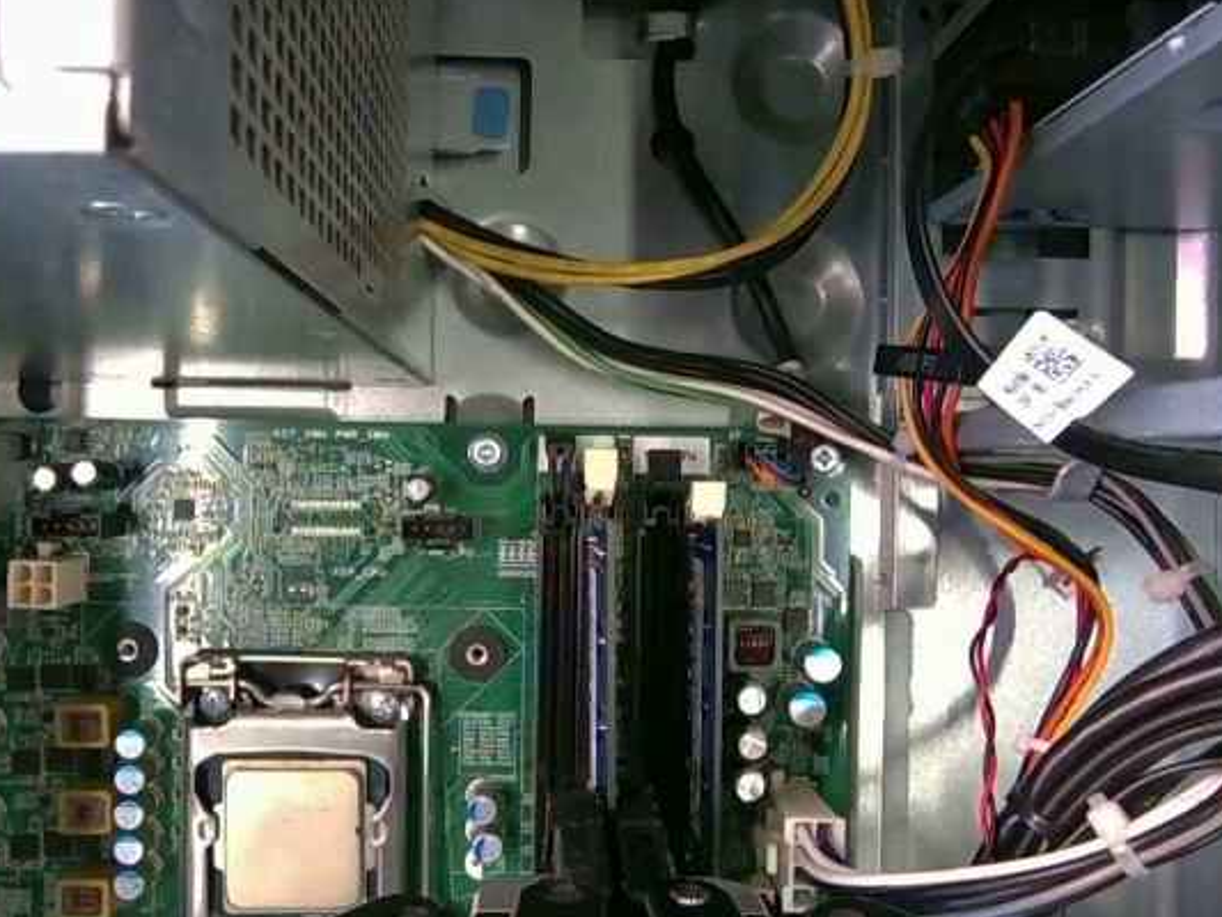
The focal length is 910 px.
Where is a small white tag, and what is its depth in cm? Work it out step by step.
Location: (1048, 377)
Opposite edges: (1009, 344), (1094, 410)
Size in the image = √((1094 - 1009)² + (410 - 344)²) = 108 px
Physical size ≈ 1.3 cm
Distance from the camera = focal length · physical size / size in the image = 910 · 1.3 / 108 = 11.0 cm
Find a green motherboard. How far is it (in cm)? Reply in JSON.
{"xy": [152, 663], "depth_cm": 19.2}
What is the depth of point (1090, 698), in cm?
20.7
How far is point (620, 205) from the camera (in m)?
0.205
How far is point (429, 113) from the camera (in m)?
0.191
